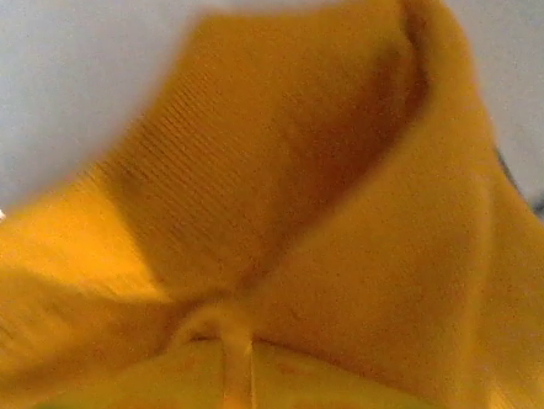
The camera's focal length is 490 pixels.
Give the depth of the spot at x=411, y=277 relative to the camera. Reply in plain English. The spot at x=411, y=277 sits about 3.9 inches away.
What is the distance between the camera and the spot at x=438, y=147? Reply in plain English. About 3.7 inches from the camera.
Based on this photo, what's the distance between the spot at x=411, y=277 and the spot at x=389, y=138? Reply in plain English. 1.1 inches
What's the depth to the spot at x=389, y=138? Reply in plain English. Roughly 3.8 inches.
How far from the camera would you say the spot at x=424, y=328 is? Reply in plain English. Depth: 4.0 inches.
